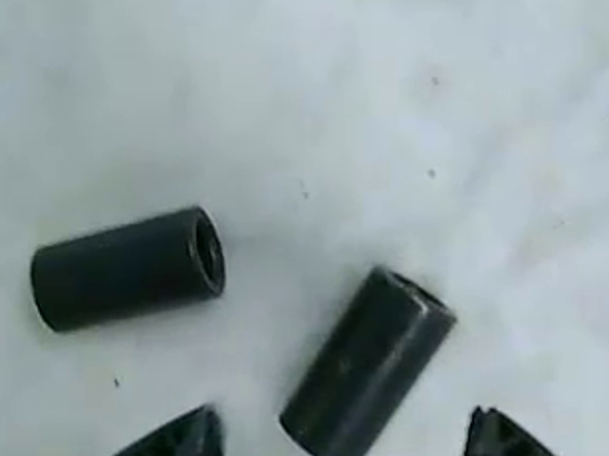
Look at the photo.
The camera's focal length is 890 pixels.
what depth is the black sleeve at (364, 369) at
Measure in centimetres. Somewhere near 16.7 centimetres.
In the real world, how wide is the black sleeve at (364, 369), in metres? Best guess: 0.018 metres.
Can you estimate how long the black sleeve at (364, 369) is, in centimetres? Approximately 3.8 centimetres.
